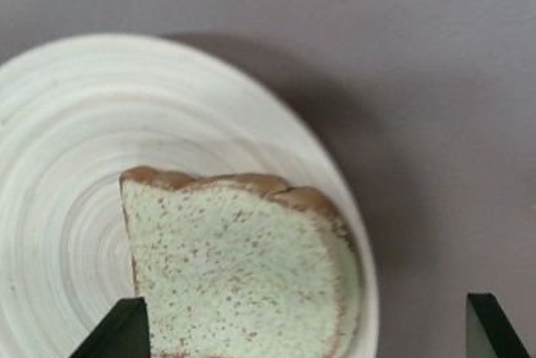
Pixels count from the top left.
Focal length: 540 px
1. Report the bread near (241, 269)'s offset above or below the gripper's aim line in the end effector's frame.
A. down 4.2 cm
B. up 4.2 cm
A. down 4.2 cm
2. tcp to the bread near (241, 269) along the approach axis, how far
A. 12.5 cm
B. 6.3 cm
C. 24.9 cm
A. 12.5 cm
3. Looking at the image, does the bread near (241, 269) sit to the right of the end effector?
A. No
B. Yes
A. No
